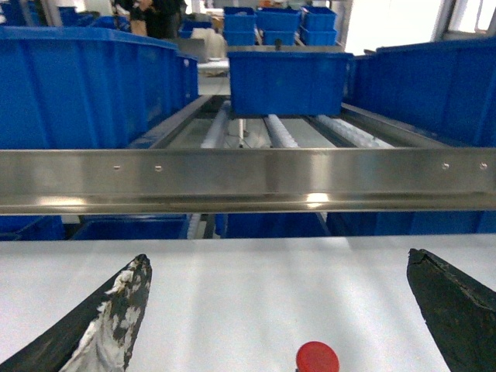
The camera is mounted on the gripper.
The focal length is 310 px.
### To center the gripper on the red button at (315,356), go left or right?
From what I can see, right.

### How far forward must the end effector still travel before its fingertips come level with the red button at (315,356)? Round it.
The red button at (315,356): 3 in.

